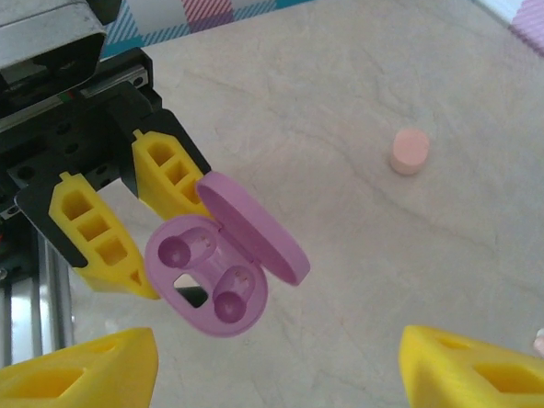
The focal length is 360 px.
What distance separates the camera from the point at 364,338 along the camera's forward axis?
342 millimetres

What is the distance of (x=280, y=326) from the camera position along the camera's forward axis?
1.158 ft

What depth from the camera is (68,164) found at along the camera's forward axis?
149mm

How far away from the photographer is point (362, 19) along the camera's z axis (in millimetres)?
614

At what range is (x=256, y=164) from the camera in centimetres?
46.1

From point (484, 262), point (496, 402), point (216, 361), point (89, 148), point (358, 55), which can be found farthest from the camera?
point (358, 55)

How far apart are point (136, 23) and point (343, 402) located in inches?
25.78

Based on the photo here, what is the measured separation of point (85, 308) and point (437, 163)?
0.437 m

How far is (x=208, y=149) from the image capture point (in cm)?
48.0

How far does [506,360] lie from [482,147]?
1.492 feet

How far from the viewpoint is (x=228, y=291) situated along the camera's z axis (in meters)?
0.157

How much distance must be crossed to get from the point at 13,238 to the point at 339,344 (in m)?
0.379

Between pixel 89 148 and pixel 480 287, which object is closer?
pixel 89 148

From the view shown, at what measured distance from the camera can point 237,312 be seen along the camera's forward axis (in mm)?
157

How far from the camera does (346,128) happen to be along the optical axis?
48.5cm

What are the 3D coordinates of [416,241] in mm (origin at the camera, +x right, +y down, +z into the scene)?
(157, 41, 392)

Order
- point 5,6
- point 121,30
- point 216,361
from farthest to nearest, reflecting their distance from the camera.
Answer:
point 121,30
point 216,361
point 5,6

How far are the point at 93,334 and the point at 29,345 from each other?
64mm

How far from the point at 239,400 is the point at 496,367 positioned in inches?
11.78

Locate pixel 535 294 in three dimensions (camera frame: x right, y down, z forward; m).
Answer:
(0.261, 0.090, 0.353)

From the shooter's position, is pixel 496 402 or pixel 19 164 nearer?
pixel 496 402

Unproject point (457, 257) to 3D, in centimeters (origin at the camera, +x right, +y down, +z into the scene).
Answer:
(19.7, 5.7, 37.9)

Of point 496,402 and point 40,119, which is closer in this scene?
point 496,402
